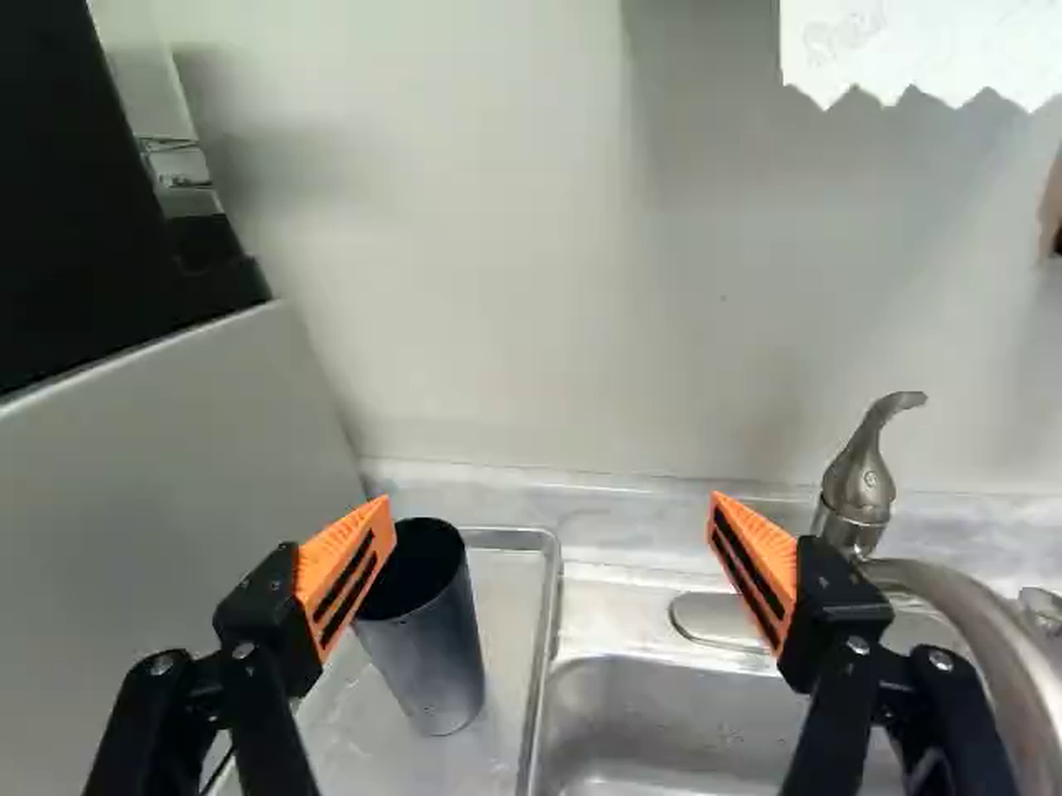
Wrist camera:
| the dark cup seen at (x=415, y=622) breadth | 78 mm |
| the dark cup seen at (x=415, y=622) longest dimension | 173 mm |
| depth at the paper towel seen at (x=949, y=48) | 121 mm |
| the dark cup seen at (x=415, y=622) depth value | 246 mm |
